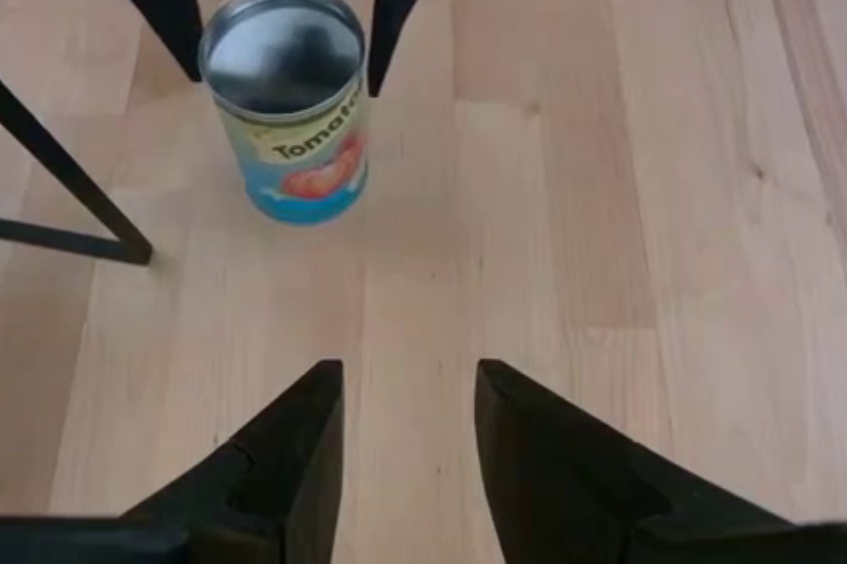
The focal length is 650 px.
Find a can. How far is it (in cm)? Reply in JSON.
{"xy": [282, 46], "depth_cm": 26.2}
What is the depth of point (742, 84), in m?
0.358
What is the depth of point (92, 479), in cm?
29.7
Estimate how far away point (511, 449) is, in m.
0.087
